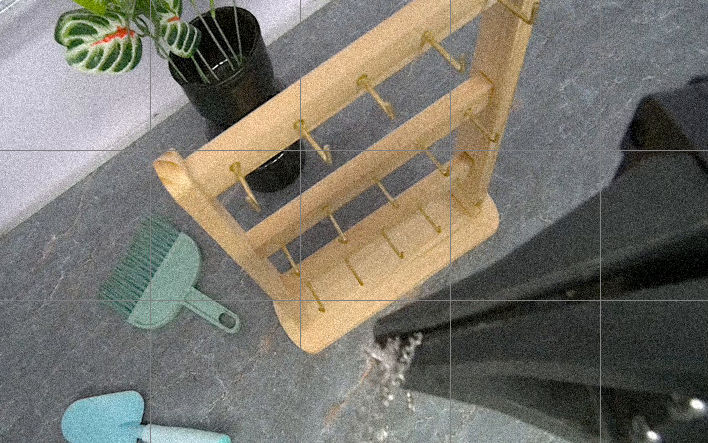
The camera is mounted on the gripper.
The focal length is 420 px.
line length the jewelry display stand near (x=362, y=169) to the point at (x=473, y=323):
0.20 m
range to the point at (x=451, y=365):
0.10 m
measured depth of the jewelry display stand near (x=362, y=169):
0.30 m
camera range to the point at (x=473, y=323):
0.11 m
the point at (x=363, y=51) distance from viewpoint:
0.23 m
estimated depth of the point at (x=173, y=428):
0.40 m
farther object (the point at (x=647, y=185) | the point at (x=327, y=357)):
The point at (x=327, y=357)
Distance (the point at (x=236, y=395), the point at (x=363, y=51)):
0.35 m
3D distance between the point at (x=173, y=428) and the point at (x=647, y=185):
0.44 m
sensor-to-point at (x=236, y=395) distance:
0.42 m
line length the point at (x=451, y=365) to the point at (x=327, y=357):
0.35 m
